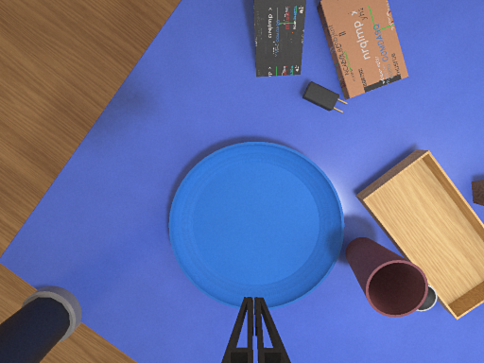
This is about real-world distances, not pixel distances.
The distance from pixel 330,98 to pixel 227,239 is 25 cm.
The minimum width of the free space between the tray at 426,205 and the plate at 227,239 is 3 cm.
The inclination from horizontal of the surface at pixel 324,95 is 1°.
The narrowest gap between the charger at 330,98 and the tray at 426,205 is 11 cm.
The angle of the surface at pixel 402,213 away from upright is 90°.
